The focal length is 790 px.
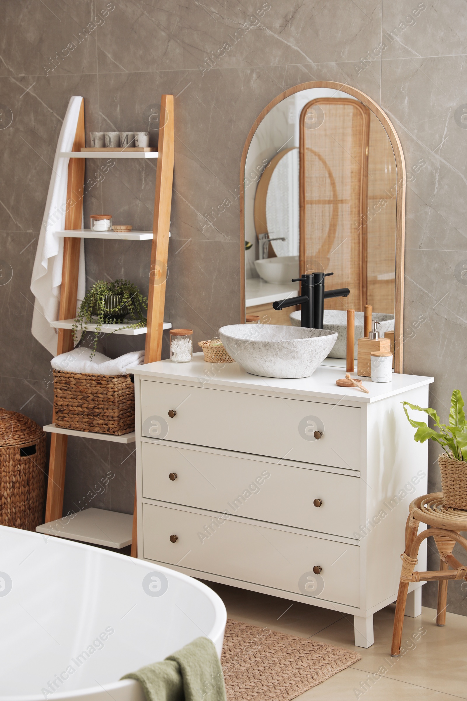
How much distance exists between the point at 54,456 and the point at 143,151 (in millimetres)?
1417

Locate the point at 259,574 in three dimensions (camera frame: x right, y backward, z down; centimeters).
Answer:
(9, -274, 77)

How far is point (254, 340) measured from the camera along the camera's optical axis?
105 inches

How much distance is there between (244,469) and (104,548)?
1172 mm

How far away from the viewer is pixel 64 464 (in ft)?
12.0

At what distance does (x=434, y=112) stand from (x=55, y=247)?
65.2 inches

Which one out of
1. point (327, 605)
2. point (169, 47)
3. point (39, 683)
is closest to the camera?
point (39, 683)

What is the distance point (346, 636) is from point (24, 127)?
2582mm

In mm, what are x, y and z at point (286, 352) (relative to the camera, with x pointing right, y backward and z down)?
(175, -2615, 6)

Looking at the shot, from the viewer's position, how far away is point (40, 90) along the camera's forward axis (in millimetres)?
3580

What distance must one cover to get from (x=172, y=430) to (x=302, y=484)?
55 centimetres

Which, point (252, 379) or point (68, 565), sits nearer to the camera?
point (68, 565)

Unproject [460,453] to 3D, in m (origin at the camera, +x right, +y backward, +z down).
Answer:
(0.70, -2.45, 0.32)

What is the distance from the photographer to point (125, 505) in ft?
11.9

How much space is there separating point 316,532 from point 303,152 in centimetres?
137

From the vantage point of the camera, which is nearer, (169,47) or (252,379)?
(252,379)

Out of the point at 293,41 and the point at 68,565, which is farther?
the point at 293,41

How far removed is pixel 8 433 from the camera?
11.6 feet

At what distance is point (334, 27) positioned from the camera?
9.27ft

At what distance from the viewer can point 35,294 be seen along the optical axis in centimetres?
354

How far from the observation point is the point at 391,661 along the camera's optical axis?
99.8 inches

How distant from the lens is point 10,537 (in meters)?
2.41

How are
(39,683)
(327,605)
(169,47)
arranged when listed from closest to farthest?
(39,683), (327,605), (169,47)
